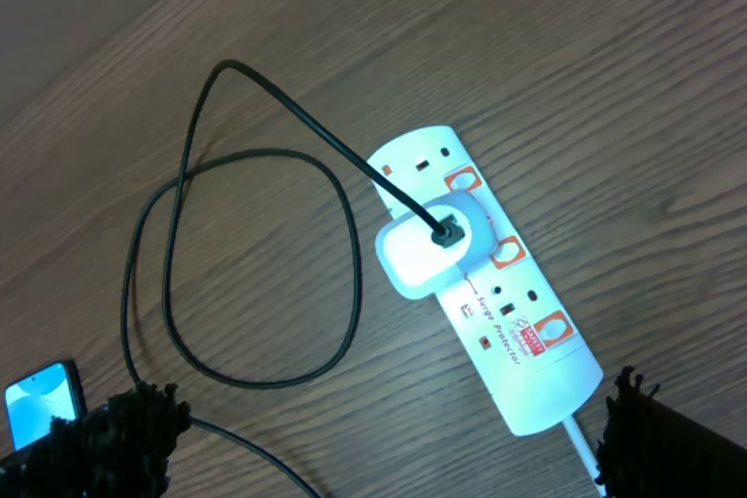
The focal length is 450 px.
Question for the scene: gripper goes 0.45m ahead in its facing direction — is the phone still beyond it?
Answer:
no
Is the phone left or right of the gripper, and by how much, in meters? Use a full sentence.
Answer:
Measured sideways from the fingers, the position of the phone is 0.305m to the left.
